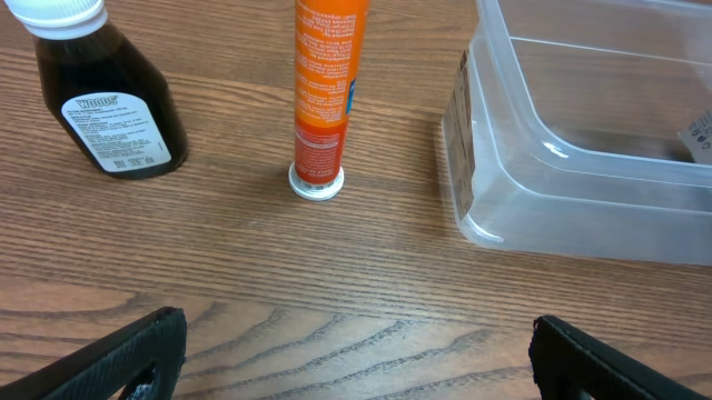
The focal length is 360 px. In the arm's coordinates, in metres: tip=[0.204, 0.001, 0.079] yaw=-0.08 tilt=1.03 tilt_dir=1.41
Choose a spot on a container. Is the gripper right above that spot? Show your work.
Container: pixel (580, 179)
Going straight down, the gripper lands at: (327, 373)
Gap right in the image ~ 0.098 m
Gap up in the image ~ 0.068 m
Image right, in the arm's axes = (cos(yaw), sin(yaw)) = (cos(-0.08), sin(-0.08)) = (0.997, -0.080)
Image up, in the arm's axes = (-sin(yaw), cos(yaw)) = (0.080, 0.997)
Move = gap right * image right + gap up * image up = 0.098 * (0.997, -0.080) + 0.068 * (0.080, 0.997) = (0.103, 0.060) m
New position = tip + move = (0.204, 0.001) + (0.103, 0.060) = (0.307, 0.061) m
Length of the move = sqrt(0.103**2 + 0.060**2) = 0.119 m
Lined up (within 0.02 m)? 0.119 >= 0.02, so no
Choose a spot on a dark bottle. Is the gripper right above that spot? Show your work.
Dark bottle: pixel (105, 88)
Going straight down, the gripper lands at: (327, 373)
Gap right in the image ~ -0.108 m
Gap up in the image ~ 0.101 m
Image right, in the arm's axes = (cos(yaw), sin(yaw)) = (cos(-0.08), sin(-0.08)) = (0.997, -0.080)
Image up, in the arm's axes = (-sin(yaw), cos(yaw)) = (0.080, 0.997)
Move = gap right * image right + gap up * image up = -0.108 * (0.997, -0.080) + 0.101 * (0.080, 0.997) = (-0.100, 0.109) m
New position = tip + move = (0.204, 0.001) + (-0.100, 0.109) = (0.104, 0.110) m
Length of the move = sqrt((-0.100)**2 + 0.109**2) = 0.148 m
Lined up (within 0.02 m)? 0.148 >= 0.02, so no
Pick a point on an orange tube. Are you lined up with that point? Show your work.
Orange tube: pixel (329, 29)
Going straight down, the gripper lands at: (327, 373)
Gap right in the image ~ -0.014 m
Gap up in the image ~ 0.095 m
Image right, in the arm's axes = (cos(yaw), sin(yaw)) = (cos(-0.08), sin(-0.08)) = (0.997, -0.080)
Image up, in the arm's axes = (-sin(yaw), cos(yaw)) = (0.080, 0.997)
Move = gap right * image right + gap up * image up = -0.014 * (0.997, -0.080) + 0.095 * (0.080, 0.997) = (-0.006, 0.096) m
New position = tip + move = (0.204, 0.001) + (-0.006, 0.096) = (0.198, 0.097) m
Length of the move = sqrt((-0.006)**2 + 0.096**2) = 0.096 m
Lined up (within 0.02 m)? 0.096 >= 0.02, so no
